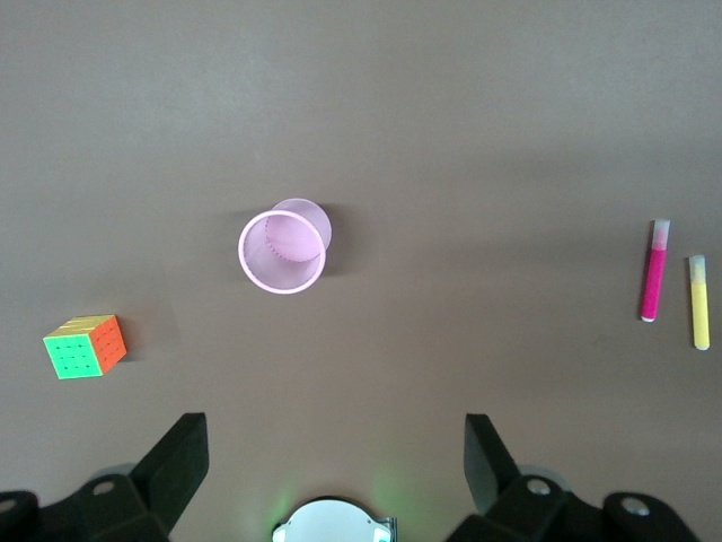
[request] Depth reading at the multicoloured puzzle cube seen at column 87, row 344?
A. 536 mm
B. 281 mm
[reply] A.
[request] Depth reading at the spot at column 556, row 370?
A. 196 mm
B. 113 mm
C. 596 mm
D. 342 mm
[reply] C.
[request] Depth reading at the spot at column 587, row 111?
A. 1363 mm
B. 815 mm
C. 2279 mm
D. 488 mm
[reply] D.
